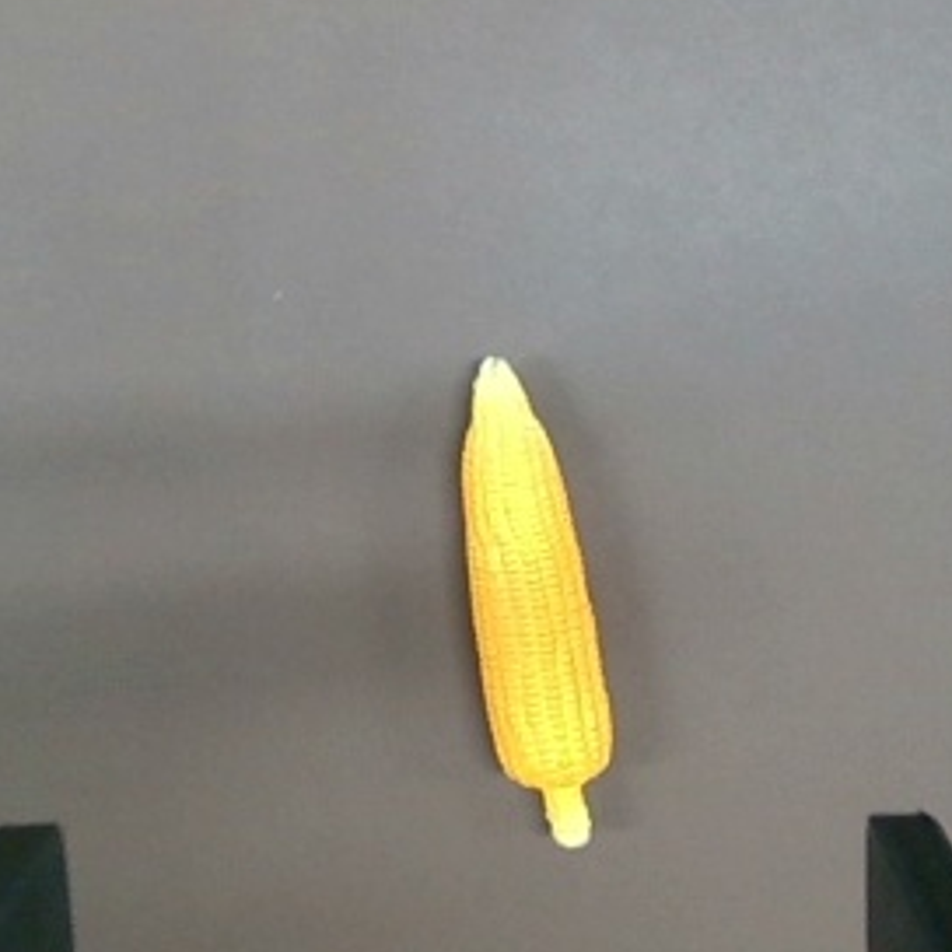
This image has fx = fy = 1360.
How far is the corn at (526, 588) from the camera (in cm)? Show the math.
True span ≈ 21.0 cm
Endpoints: (486, 363), (573, 845)
Apparent span = sqrt((573 - 486)^2 + (845 - 363)^2) = 490 px
Distance from the camera = focal length * true span / apparent span = 1360 * 21.0 / 490 = 58.3 cm
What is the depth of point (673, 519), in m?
0.59
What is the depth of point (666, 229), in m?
0.58
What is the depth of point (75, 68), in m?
0.58
